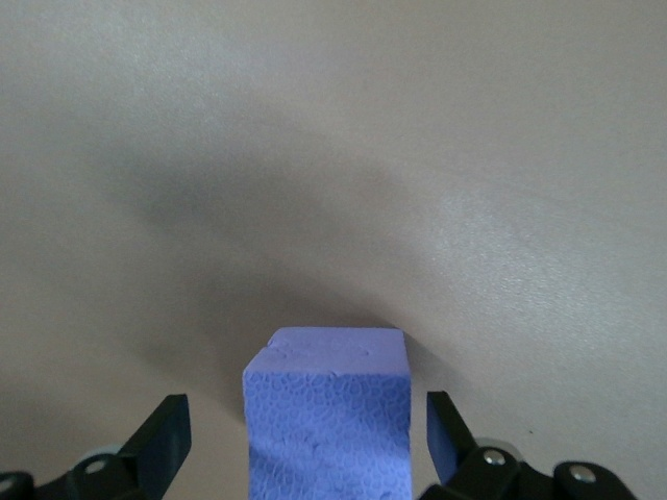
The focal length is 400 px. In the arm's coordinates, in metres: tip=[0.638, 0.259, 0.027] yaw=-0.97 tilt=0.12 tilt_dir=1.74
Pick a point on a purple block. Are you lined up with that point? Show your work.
Purple block: pixel (325, 418)
Going straight down, the gripper lands at: (309, 398)
Offset right in the picture ≈ 0.010 m
Offset up in the picture ≈ 0.006 m (as if seen from straight overhead; perspective puts the point's pixel below the landing spot)
Picture right, in the arm's axes = (cos(yaw), sin(yaw)) = (cos(-0.97), sin(-0.97)) = (0.565, -0.825)
Picture up, in the arm's axes = (-sin(yaw), cos(yaw)) = (0.825, 0.565)
Move = offset right * picture right + offset up * picture up = 0.010 * (0.565, -0.825) + 0.006 * (0.825, 0.565) = (0.011, -0.005) m
Target = tip + move = (0.638, 0.259) + (0.011, -0.005) = (0.649, 0.254) m
Distance to move = sqrt(0.011^2 + (-0.005)^2) = 0.012 m
Lined up (within 0.02 m)? 0.012 < 0.02, so yes
